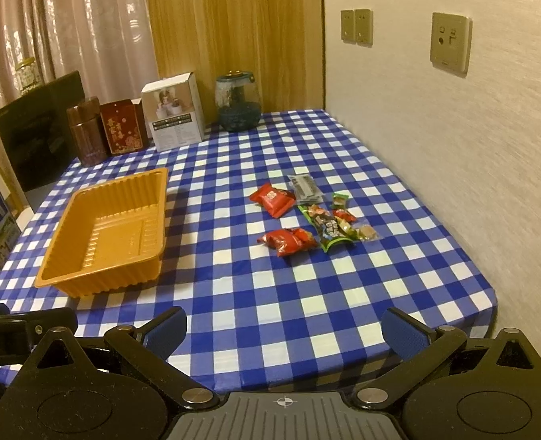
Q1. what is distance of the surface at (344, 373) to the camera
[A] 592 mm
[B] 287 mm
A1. B

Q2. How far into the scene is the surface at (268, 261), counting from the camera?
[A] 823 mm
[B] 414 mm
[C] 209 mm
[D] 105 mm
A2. B

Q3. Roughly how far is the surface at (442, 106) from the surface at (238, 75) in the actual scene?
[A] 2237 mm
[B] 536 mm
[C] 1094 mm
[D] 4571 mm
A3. B

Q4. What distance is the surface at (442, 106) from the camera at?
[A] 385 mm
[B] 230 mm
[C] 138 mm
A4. A

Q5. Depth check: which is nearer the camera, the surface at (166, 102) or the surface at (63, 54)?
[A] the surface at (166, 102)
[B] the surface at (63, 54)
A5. A

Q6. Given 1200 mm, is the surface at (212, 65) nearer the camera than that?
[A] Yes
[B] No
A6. A

